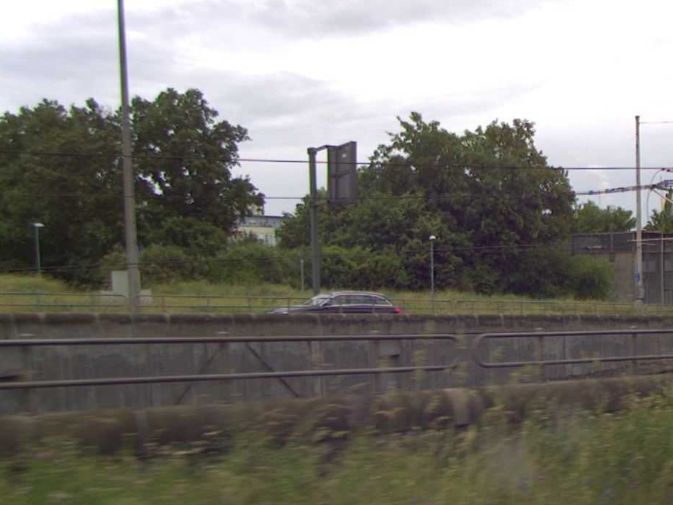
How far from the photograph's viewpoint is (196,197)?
4956 cm

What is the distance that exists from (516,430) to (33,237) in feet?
161

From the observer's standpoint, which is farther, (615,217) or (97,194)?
(615,217)

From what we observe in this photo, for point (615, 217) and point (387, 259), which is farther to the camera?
point (615, 217)

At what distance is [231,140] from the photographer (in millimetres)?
49016

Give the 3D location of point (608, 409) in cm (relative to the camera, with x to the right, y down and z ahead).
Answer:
(235, 130, 587)

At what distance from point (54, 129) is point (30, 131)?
2331 mm

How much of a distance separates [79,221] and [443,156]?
2597cm

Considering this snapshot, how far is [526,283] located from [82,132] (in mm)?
33037

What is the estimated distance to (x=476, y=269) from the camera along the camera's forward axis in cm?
5263

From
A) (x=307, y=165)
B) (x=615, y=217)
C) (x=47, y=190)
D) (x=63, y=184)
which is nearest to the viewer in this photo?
(x=307, y=165)

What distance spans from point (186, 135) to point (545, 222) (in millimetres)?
27631

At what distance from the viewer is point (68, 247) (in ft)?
165

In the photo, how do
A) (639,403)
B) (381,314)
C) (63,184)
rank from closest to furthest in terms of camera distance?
(639,403), (381,314), (63,184)

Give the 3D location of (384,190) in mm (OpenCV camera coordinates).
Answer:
(3645, -4339, 52816)

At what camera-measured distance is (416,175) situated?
56.1 m

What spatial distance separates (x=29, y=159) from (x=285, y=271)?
17.8 m

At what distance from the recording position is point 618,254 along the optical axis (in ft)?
200

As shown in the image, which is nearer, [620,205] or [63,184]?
[63,184]

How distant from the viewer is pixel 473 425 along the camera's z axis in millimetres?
5429

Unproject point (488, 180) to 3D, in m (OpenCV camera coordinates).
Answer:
(11.55, -5.27, 53.66)

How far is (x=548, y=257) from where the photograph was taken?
53383 mm

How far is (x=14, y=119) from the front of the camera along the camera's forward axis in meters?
54.2
